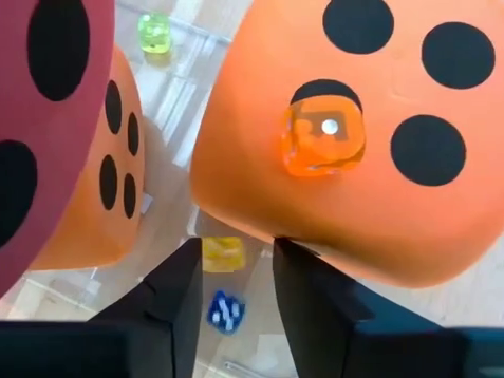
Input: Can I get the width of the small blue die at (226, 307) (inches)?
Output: 0.7 inches
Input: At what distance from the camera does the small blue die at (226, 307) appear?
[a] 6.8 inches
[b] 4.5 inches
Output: [a]
